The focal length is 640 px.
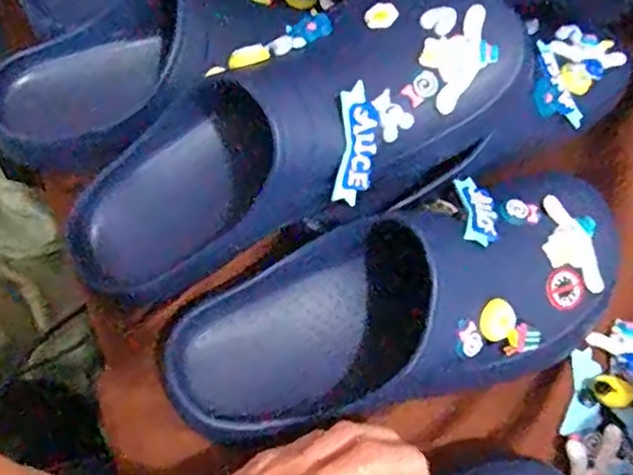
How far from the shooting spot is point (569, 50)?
48.1 centimetres

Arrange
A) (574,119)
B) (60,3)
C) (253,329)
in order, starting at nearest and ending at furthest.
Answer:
(253,329)
(574,119)
(60,3)

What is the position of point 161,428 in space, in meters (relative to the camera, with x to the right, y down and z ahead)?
(-0.098, 0.120, 0.398)

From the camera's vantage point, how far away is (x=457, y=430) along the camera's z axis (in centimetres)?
41.7

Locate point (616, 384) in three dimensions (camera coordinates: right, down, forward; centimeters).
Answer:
(19.3, 9.5, 42.9)

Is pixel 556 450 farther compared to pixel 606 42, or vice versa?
pixel 606 42

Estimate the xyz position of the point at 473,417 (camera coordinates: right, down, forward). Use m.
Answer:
(0.101, 0.116, 0.422)

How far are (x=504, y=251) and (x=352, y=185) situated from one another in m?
0.11

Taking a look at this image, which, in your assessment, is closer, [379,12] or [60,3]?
[379,12]

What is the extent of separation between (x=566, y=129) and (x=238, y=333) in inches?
11.00

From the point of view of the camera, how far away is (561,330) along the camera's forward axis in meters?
0.41

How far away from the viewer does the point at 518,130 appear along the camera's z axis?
0.43 meters

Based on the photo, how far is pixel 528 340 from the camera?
0.39 m

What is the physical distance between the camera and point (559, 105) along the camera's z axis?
1.489 feet

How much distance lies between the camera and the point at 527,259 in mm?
403

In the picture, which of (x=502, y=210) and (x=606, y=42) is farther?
(x=606, y=42)

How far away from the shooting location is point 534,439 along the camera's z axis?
421 mm

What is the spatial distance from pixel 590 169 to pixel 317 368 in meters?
0.26

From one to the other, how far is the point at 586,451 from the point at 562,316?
0.274 ft

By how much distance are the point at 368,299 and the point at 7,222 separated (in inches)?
27.42

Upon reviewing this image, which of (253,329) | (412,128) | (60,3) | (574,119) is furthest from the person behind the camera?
(60,3)

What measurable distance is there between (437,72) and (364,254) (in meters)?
0.13

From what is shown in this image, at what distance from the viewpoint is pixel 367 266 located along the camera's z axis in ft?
1.39
